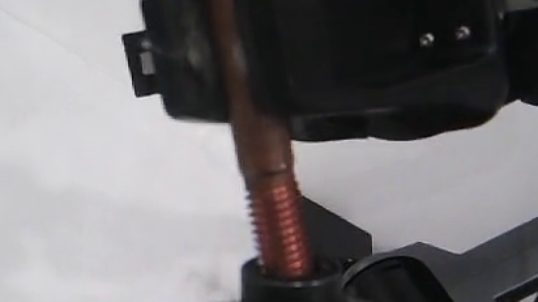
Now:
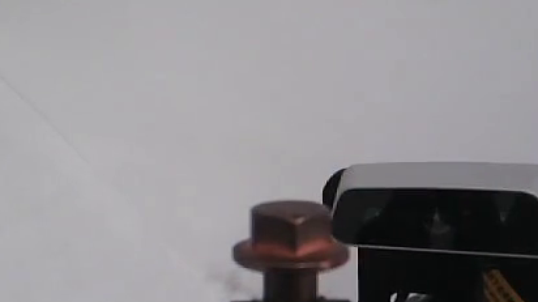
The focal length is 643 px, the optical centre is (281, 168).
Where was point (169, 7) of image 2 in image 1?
out of view
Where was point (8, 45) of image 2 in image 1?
out of view
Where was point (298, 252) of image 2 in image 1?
moved
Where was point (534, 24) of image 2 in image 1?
out of view
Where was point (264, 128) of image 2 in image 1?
out of view
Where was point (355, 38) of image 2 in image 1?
out of view
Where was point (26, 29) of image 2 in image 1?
out of view
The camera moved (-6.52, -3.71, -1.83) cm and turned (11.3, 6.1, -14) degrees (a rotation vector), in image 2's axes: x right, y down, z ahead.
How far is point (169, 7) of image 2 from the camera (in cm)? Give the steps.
Same point in image 1: out of view, so can't triangulate
Depth: about 62.7 cm
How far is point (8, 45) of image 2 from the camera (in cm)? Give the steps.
Same point in image 1: out of view, so can't triangulate
Depth: about 68.0 cm
